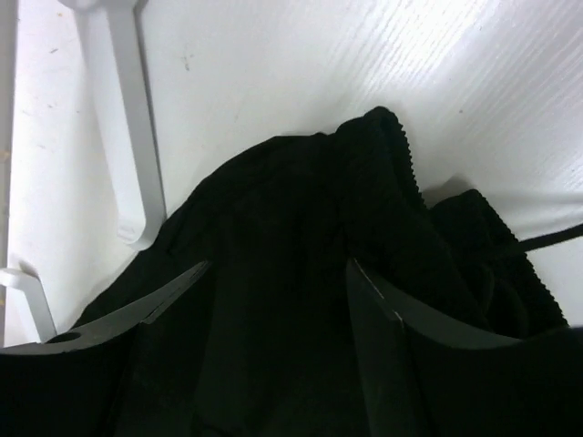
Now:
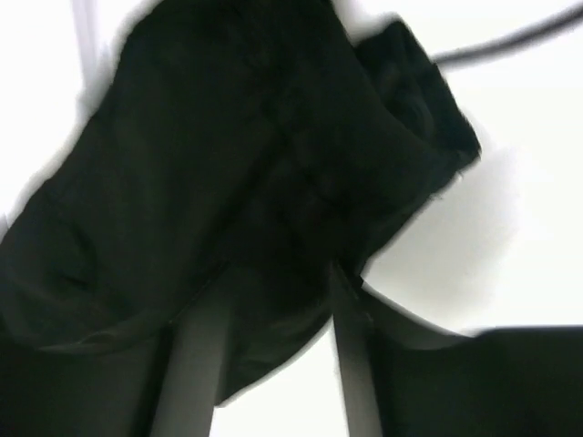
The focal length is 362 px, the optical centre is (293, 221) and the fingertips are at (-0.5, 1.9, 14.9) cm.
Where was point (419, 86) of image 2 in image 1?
[505, 267]
